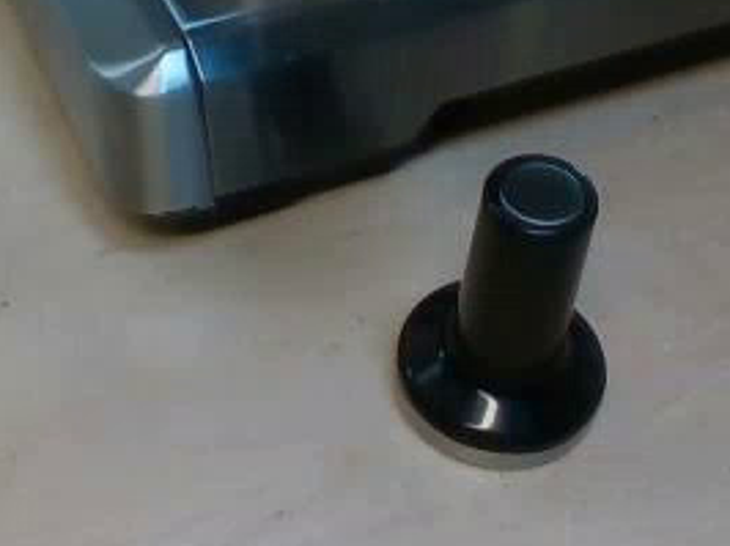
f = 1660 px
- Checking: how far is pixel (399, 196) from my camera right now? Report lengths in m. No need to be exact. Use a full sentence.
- The range from the camera to pixel (399, 196) is 0.44 m.
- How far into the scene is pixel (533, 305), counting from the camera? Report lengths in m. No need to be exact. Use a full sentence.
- The camera sees pixel (533, 305) at a depth of 0.37 m.
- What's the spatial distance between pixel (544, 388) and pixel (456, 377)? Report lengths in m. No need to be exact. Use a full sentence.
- The estimated distance from pixel (456, 377) to pixel (544, 388) is 0.02 m.
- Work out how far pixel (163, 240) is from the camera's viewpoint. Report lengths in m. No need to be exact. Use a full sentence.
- From the viewpoint of this photo, pixel (163, 240) is 0.43 m away.
